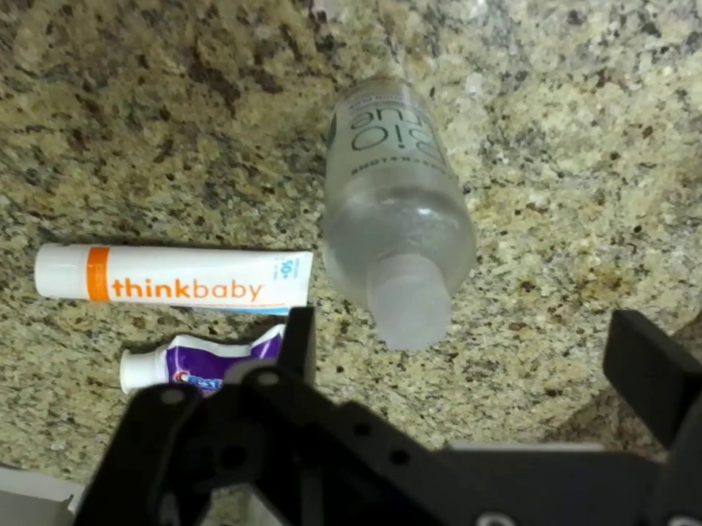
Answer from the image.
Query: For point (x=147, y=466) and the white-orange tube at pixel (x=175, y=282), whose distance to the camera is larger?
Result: the white-orange tube at pixel (x=175, y=282)
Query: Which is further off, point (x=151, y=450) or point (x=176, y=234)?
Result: point (x=176, y=234)
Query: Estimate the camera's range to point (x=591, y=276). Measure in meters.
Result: 0.362 m
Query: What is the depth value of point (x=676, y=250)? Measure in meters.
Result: 0.349 m
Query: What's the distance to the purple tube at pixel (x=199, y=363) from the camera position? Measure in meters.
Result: 0.380 m
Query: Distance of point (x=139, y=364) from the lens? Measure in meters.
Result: 0.377 m
